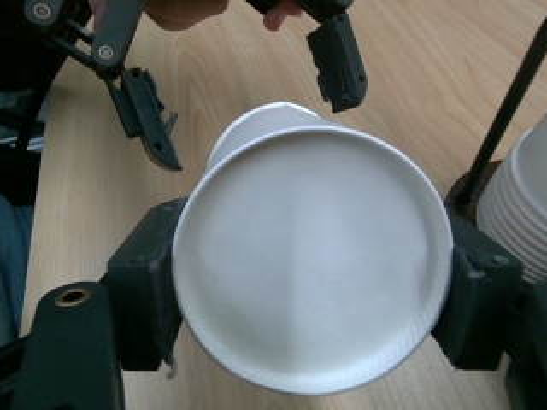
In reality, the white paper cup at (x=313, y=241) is 57 millimetres wide.
